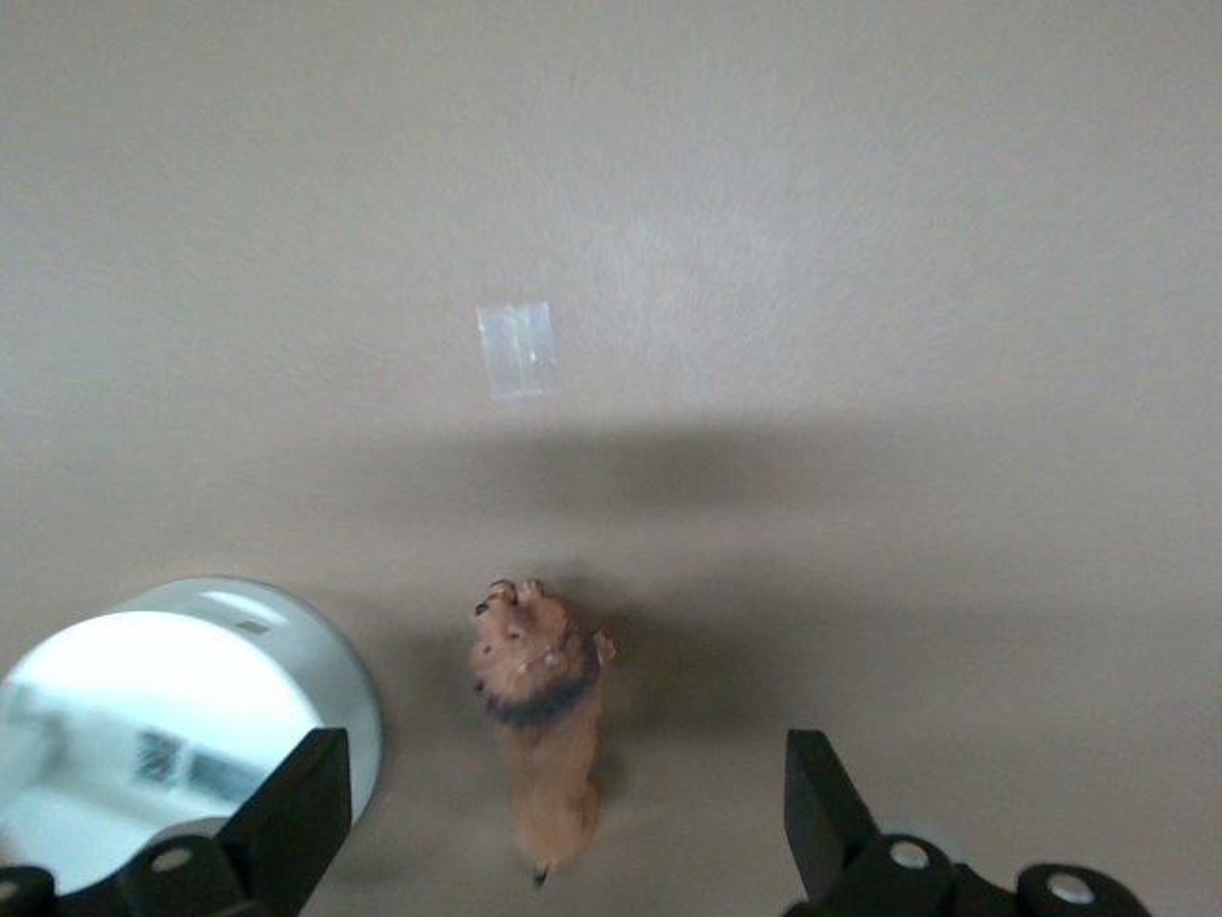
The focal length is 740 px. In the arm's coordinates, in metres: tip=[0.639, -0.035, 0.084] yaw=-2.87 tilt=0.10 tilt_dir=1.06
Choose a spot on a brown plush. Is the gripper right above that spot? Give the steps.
Brown plush: pixel (537, 663)
Going straight down, the gripper lands at: (587, 679)
Error right in the image ≈ -0.012 m
Error up in the image ≈ 0.010 m
Image right, in the arm's axes = (cos(yaw), sin(yaw)) = (cos(-2.87), sin(-2.87)) = (-0.963, -0.268)
Image up, in the arm's axes = (-sin(yaw), cos(yaw)) = (0.268, -0.963)
Move = error right · image right + error up · image up = -0.012 · (-0.963, -0.268) + 0.010 · (0.268, -0.963) = (0.014, -0.006) m
Target = tip + move = (0.639, -0.035) + (0.014, -0.006) = (0.653, -0.041) m
Distance to move = √(0.014² + (-0.006)²) = 0.015 m
Lined up (within 0.02 m)? 0.015 < 0.02, so yes
